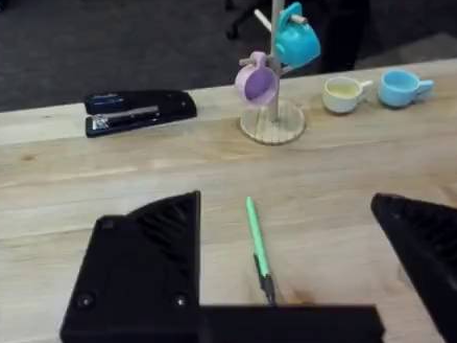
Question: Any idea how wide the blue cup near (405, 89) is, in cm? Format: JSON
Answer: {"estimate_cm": 7.9}

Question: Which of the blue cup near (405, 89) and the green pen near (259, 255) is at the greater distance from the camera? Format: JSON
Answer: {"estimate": "blue cup"}

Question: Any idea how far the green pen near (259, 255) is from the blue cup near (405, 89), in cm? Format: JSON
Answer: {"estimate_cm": 38.2}

